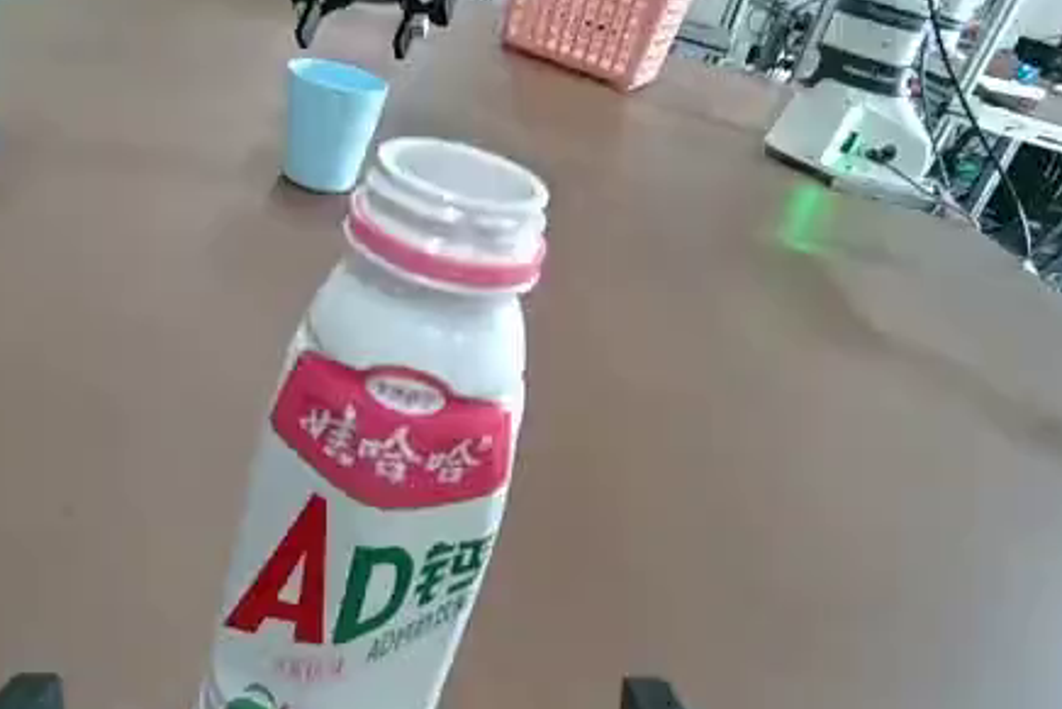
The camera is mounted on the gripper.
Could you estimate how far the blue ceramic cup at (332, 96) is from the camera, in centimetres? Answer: roughly 67.4 cm
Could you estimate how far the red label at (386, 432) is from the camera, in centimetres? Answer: roughly 19.0 cm
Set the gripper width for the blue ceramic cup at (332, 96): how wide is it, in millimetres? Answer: roughly 63 mm
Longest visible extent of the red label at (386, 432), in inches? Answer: roughly 2.0 in
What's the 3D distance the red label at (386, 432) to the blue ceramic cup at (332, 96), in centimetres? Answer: roughly 53.2 cm
